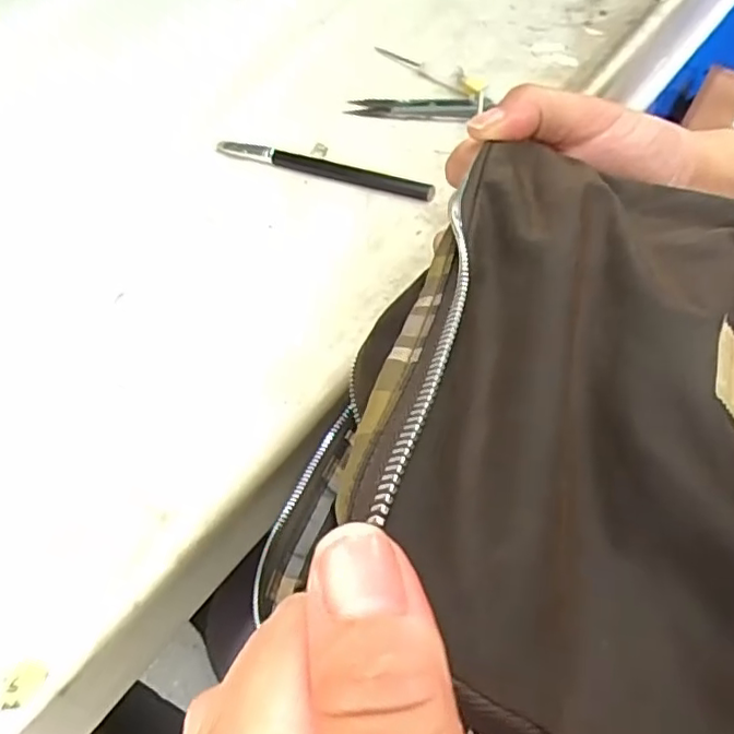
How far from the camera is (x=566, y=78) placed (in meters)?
0.497

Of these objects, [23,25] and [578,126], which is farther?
[23,25]

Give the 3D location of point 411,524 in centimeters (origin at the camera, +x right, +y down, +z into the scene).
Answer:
(0.9, 3.1, 12.5)

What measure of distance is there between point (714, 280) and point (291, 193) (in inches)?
11.35

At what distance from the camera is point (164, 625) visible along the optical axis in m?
0.278

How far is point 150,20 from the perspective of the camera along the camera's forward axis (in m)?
1.298

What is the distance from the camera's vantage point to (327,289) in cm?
36.1

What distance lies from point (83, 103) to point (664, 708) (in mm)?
1631

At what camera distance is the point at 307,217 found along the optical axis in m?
0.412

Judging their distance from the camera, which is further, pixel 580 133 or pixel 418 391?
pixel 580 133

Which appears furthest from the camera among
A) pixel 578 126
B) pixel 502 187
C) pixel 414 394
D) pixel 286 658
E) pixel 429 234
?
pixel 429 234

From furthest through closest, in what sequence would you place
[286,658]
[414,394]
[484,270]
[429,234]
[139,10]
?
[139,10]
[429,234]
[484,270]
[414,394]
[286,658]

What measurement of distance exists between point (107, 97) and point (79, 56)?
10.2cm

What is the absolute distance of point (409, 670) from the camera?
0.095 meters

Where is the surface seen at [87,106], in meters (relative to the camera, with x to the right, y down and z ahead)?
(-0.636, -0.593, 1.451)

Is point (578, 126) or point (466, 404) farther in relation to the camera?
point (578, 126)

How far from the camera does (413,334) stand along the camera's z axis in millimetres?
168

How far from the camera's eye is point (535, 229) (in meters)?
0.211

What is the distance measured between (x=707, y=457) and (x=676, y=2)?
548mm

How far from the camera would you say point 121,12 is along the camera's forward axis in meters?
1.279

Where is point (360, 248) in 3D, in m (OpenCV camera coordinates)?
(-0.004, -0.071, 0.381)

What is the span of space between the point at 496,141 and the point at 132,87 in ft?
4.660

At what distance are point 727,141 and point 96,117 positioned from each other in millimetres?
1512
